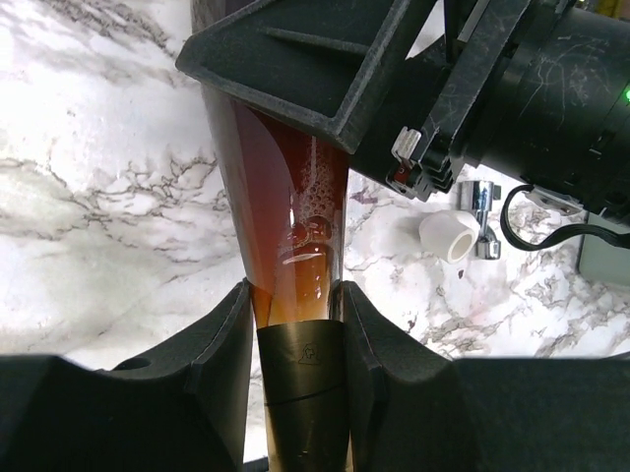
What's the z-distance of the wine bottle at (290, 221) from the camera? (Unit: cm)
Approx. 13.5 cm
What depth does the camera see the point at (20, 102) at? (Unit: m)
Approx. 0.206 m
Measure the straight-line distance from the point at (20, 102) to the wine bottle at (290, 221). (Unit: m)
Approx. 0.180 m
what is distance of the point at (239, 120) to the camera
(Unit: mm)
Approx. 145 mm
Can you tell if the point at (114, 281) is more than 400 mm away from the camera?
No
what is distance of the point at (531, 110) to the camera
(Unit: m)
Approx. 0.117 m
